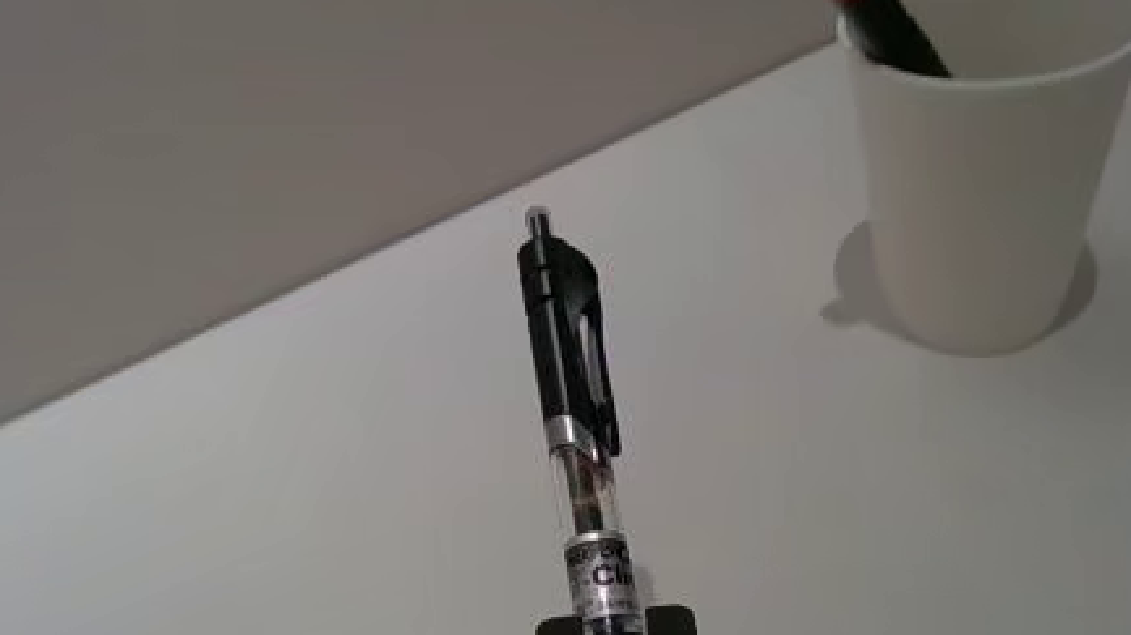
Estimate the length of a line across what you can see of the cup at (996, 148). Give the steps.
Physical span ≈ 7.7 cm
Endpoints: (854, 104), (1099, 180)
Span in the image = √((1099 − 854)² + (180 − 104)²) = 257 px
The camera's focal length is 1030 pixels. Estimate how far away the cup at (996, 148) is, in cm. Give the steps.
Depth = focal length × physical span / span in the image = 1030 × 7.7 / 257 = 30.9 cm
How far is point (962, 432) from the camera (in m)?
0.338
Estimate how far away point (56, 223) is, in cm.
39.2
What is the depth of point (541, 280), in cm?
20.6
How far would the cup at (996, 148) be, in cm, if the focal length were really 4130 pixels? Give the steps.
Depth = focal length × physical span / span in the image = 4130 × 7.7 / 257 = 123.7 cm
